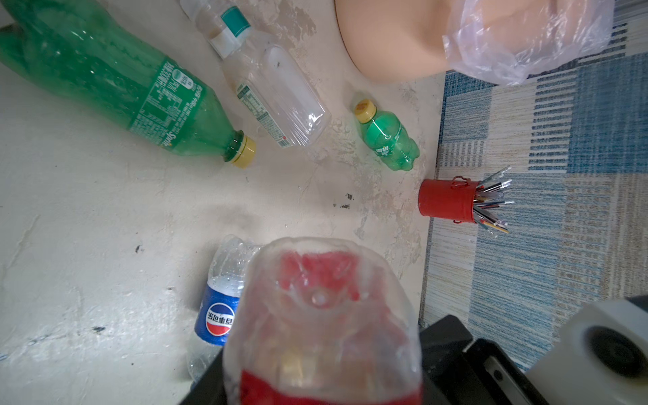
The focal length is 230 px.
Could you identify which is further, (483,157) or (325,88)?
(483,157)

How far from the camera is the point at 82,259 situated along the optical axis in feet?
0.588

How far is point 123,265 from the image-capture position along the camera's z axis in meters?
0.196

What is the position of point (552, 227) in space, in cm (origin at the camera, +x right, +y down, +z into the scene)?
(52.3, 6.4, 48.9)

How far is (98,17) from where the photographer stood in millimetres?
137

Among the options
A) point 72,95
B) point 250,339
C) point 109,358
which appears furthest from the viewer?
point 109,358

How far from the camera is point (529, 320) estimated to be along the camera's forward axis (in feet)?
1.643

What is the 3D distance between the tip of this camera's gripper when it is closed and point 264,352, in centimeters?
3.8

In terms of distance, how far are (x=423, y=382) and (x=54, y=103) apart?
0.263 metres

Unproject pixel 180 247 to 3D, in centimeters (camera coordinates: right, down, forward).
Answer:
(-12.9, 4.8, 22.4)

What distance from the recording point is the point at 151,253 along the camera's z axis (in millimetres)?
209

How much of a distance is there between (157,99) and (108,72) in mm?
27

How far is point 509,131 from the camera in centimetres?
56.1

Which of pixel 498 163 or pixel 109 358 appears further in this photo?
pixel 498 163

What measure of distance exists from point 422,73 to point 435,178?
0.427 meters

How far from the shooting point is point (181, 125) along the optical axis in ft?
0.548

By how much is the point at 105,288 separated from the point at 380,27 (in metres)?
0.395

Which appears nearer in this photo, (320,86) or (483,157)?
(320,86)

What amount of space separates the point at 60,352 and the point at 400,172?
0.532 metres

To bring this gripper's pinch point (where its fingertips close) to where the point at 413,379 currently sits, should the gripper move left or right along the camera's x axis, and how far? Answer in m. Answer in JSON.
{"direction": "right", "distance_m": 0.029}

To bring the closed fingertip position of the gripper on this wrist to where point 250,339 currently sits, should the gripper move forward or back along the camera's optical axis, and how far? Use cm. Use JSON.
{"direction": "back", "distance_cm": 3.1}

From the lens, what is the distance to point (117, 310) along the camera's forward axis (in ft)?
0.643

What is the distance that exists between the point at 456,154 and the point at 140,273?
741mm

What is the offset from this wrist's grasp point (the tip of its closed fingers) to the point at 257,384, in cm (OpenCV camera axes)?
(-1.3, -0.6, -3.7)

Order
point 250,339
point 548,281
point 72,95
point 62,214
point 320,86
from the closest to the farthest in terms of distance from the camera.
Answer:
point 250,339 < point 72,95 < point 62,214 < point 320,86 < point 548,281

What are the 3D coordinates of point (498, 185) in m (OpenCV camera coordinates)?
(0.408, -0.022, 0.492)

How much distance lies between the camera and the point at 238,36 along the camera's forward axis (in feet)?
0.665
